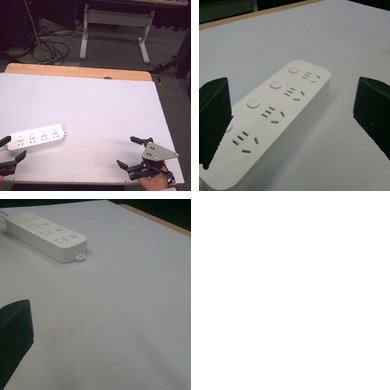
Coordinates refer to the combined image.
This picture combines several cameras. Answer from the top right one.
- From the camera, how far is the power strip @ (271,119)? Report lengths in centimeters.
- I'd estimate 18.5 centimeters.
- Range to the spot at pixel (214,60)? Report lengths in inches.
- Looks like 13.0 inches.
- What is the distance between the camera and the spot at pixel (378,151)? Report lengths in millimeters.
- I'd estimate 195 millimeters.
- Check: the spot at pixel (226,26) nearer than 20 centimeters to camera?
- no
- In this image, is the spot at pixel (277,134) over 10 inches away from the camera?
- no
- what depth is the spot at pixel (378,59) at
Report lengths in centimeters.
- Estimated at 34.6 centimeters.
